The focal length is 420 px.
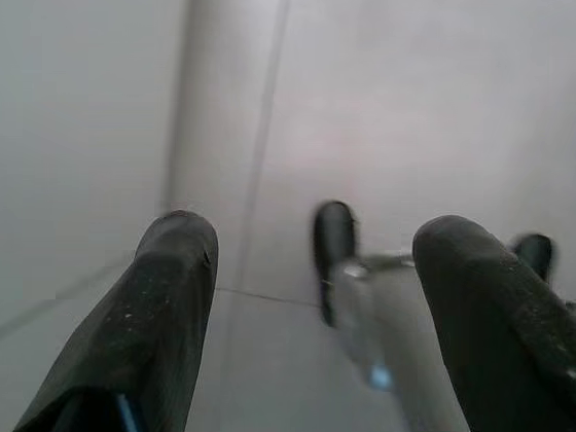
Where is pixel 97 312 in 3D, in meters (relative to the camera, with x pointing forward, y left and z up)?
(0.063, 0.029, -0.015)

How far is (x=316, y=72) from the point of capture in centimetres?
60.6

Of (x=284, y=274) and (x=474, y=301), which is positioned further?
(x=284, y=274)

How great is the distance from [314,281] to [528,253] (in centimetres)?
32.5

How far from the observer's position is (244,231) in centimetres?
63.7

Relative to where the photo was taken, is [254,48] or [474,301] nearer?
[474,301]

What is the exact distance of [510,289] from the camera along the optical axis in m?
0.068

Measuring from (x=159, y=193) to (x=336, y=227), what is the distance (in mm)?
259

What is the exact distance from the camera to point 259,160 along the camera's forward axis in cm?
62.2

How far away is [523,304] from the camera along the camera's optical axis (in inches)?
2.55

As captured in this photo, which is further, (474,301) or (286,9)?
(286,9)

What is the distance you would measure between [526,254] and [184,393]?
0.673 meters

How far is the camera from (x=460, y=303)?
8.0cm

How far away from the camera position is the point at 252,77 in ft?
1.989

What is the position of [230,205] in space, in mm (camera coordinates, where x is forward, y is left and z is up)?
(628, 85, 16)

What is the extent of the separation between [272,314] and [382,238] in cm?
21.1

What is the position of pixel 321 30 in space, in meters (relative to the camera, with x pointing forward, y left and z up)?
(0.599, -0.048, 0.266)

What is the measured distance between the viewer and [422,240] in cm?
10.2

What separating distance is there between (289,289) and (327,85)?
311mm

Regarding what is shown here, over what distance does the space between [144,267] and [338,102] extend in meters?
0.577

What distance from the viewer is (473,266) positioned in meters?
0.077
